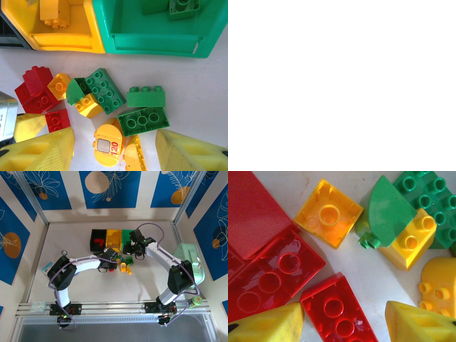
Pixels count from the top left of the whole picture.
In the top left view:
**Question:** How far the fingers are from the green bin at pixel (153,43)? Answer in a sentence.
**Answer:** The straight-line distance between the gripper tips and the green bin at pixel (153,43) is 0.113 m.

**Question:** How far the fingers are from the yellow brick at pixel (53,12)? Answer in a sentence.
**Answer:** The straight-line distance between the gripper tips and the yellow brick at pixel (53,12) is 0.195 m.

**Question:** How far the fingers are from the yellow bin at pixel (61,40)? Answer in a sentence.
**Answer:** The straight-line distance between the gripper tips and the yellow bin at pixel (61,40) is 0.156 m.

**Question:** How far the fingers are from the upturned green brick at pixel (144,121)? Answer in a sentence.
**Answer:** The straight-line distance between the gripper tips and the upturned green brick at pixel (144,121) is 0.105 m.

